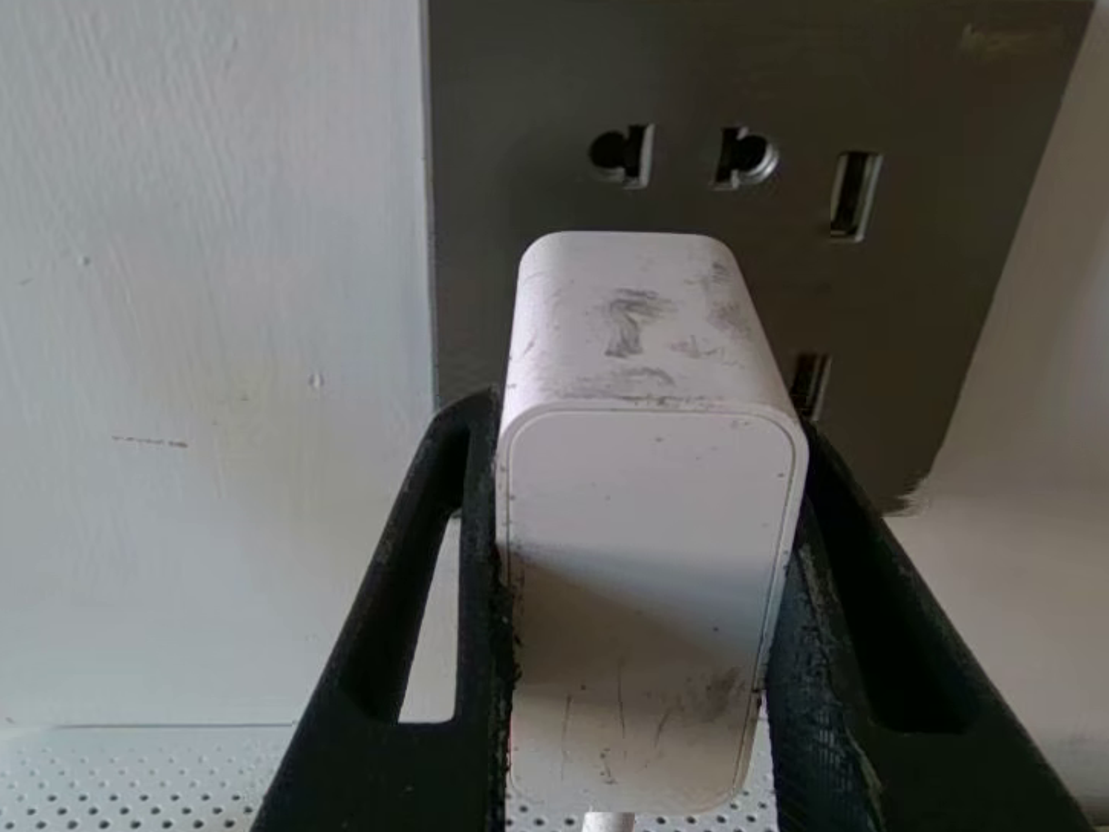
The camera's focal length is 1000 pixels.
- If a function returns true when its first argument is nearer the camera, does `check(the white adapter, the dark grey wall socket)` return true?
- Yes.
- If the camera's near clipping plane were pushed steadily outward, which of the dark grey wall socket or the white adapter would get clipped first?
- The white adapter.
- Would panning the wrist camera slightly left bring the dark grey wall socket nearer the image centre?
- No.
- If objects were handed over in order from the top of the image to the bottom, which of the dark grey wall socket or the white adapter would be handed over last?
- The white adapter.
